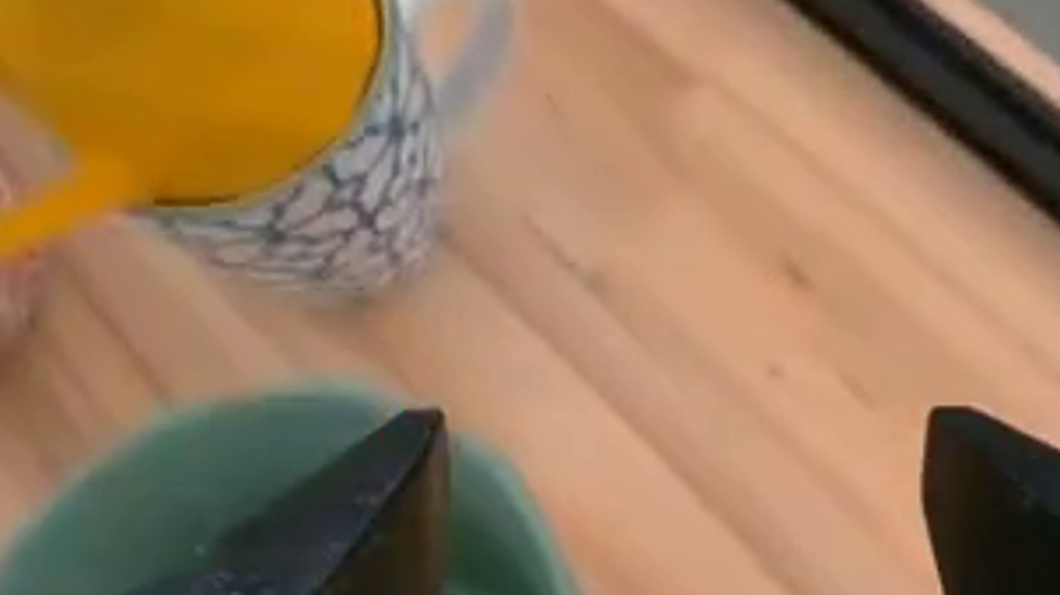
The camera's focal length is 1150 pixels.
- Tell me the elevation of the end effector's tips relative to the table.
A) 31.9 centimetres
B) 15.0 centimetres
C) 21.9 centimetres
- C
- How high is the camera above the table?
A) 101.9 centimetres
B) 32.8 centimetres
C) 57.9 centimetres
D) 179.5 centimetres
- B
